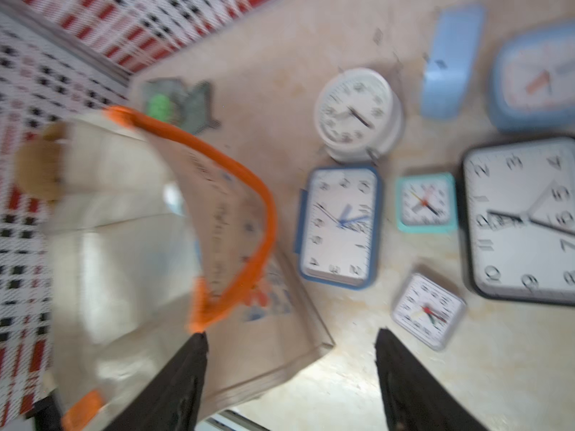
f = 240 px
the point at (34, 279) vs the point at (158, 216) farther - The point at (34, 279)
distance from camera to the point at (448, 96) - 250 mm
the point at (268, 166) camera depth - 435 mm
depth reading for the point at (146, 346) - 300 mm
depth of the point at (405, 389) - 75 mm
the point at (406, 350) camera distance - 81 mm
